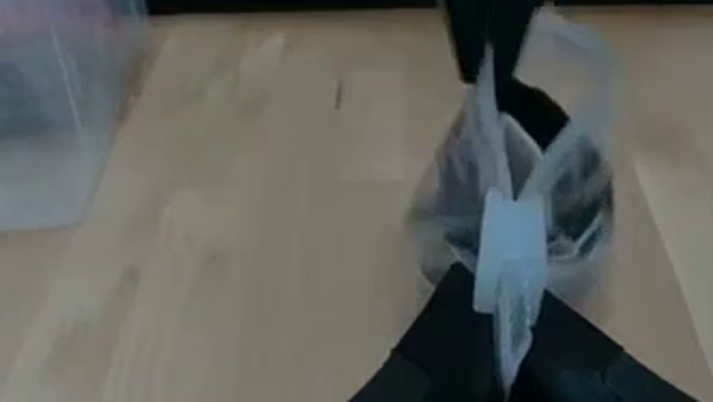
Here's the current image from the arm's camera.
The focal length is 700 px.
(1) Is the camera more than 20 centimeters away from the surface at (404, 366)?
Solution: No
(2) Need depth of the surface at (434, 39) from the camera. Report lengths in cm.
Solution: Roughly 49.6 centimeters
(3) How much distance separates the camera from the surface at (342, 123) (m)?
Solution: Roughly 0.431 meters
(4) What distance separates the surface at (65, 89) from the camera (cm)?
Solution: Roughly 36.1 centimeters
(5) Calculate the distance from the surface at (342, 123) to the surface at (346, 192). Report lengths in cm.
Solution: Roughly 6.2 centimeters
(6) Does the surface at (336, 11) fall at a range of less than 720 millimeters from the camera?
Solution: Yes
